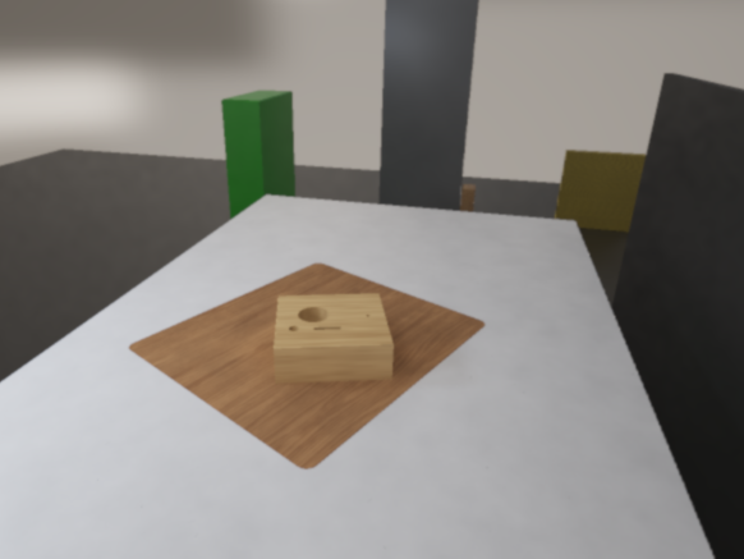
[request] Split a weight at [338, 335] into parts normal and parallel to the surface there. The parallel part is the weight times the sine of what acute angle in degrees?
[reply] 2
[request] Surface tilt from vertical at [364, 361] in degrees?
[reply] 0
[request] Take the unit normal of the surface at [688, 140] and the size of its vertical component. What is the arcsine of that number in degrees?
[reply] 0
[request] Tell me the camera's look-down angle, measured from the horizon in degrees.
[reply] 25
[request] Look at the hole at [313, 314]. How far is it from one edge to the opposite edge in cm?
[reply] 4
